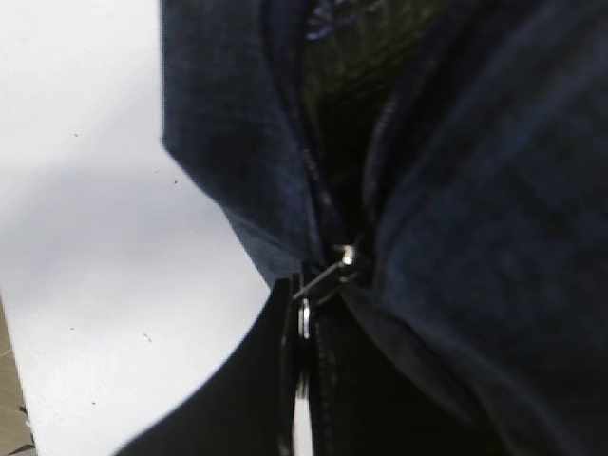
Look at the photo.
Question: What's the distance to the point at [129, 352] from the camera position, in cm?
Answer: I'd estimate 22.1cm.

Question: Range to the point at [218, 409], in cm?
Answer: 6.6cm or so.

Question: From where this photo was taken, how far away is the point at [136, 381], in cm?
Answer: That's 21.4cm.

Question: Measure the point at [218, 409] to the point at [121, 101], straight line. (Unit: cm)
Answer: It's about 27.7cm.

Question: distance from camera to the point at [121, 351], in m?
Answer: Roughly 0.222m.

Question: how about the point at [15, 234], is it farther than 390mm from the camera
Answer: no

